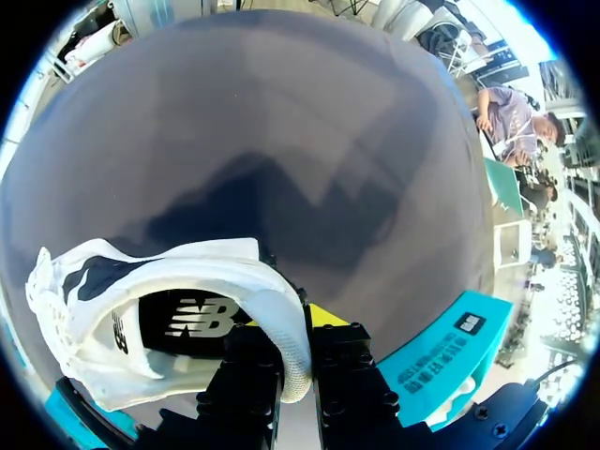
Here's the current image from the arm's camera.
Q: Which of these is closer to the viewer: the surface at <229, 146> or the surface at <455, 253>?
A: surface at <229, 146>
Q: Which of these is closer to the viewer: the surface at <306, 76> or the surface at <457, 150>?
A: surface at <306, 76>
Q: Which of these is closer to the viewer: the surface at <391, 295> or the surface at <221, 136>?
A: surface at <221, 136>
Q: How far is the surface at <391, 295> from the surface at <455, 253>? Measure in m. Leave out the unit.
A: 0.185
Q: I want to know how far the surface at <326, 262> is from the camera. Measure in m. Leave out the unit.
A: 0.216
